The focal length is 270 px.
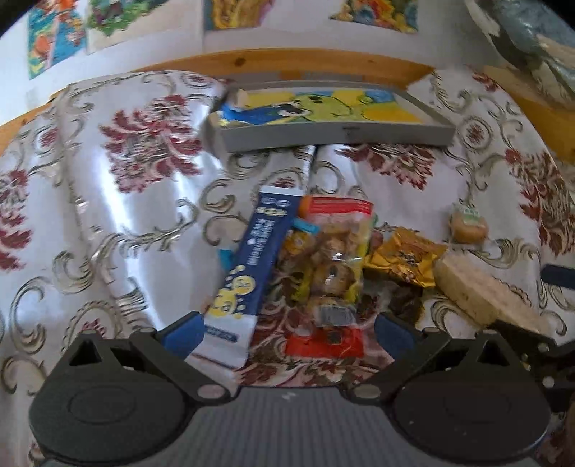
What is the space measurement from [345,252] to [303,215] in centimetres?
6.4

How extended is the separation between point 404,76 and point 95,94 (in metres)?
0.64

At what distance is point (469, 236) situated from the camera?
0.25 meters

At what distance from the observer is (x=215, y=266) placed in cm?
24.4

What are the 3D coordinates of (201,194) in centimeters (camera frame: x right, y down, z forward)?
(-10.8, -6.7, 30.7)

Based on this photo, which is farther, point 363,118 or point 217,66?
point 217,66

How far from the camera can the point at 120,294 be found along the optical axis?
0.561 ft

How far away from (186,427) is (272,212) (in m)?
0.22

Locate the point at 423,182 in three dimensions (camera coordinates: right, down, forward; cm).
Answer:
(17.4, -8.7, 30.8)

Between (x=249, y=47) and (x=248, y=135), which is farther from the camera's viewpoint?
(x=249, y=47)

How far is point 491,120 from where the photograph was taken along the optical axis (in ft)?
1.01

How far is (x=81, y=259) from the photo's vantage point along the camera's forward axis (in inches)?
8.24

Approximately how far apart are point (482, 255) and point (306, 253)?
0.670ft

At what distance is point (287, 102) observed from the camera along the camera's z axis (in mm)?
471

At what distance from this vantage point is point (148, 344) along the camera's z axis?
7.8cm

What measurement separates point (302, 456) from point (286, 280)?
0.645 ft

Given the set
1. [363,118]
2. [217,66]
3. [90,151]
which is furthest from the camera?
[217,66]

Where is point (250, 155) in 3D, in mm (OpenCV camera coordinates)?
(-55, -129, 349)

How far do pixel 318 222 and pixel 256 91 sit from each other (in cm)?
39.9

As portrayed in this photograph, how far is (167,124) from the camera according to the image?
0.32 meters

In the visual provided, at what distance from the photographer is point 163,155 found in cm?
30.0

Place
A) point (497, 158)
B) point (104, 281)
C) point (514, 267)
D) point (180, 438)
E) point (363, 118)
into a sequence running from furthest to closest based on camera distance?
point (363, 118) > point (497, 158) > point (514, 267) > point (104, 281) > point (180, 438)

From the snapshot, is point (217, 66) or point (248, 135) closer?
point (248, 135)
